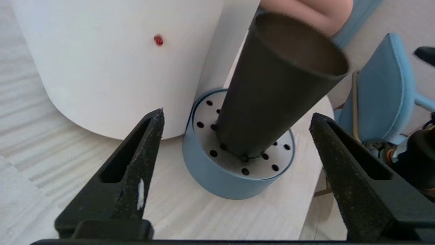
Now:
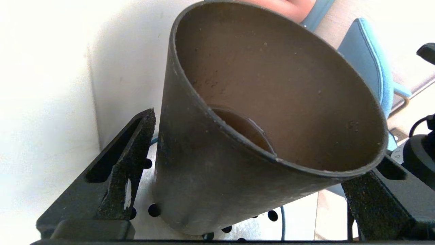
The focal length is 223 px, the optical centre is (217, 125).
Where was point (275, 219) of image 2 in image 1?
[288, 149]
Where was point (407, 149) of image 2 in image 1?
[411, 139]
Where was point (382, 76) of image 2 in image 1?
[404, 85]
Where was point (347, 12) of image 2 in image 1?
[380, 27]
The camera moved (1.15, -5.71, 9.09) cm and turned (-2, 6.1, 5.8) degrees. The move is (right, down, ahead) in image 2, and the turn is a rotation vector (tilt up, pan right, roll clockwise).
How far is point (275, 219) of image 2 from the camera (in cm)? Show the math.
In image 1: (288, 149)
Lens distortion: small
Without the rotation = (288, 149) rotated by (2, -6.1, -5.8) degrees = (264, 135)
Parallax in y = 135 − 219 = -84 px
Pixels from centre = 135 − 125 = 10 px
Depth = (focal length × move down − pixels from centre × move ahead) / parallax = (223 × (-5.71) − 10 × 9.09) / (-84) = (-1273.33 − 90.9) / (-84) = -1364.23 / (-84) = 16.2 cm
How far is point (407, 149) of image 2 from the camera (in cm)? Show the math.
In image 1: (411, 139)
Lens distortion: small
Without the rotation = (411, 139) rotated by (2, -6.1, -5.8) degrees = (373, 113)
Parallax in y = 113 − 149 = -36 px
Pixels from centre = 113 − 125 = -12 px
Depth = (focal length × move down − pixels from centre × move ahead) / parallax = (223 × (-5.71) − (-12) × 9.09) / (-36) = (-1273.33 − (-109.08)) / (-36) = -1164.25 / (-36) = 32.3 cm
